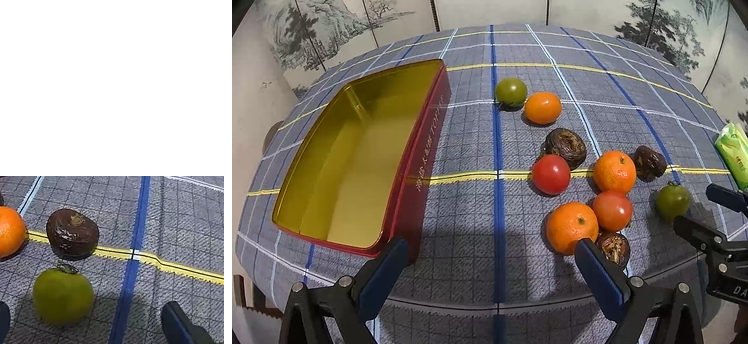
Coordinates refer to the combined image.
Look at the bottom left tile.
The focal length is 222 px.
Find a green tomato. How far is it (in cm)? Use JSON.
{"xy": [63, 297], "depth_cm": 12.5}
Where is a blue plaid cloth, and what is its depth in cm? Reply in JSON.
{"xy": [177, 180], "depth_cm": 21.4}
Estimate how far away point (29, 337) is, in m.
0.137
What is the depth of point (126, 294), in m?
0.151
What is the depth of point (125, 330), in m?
0.138
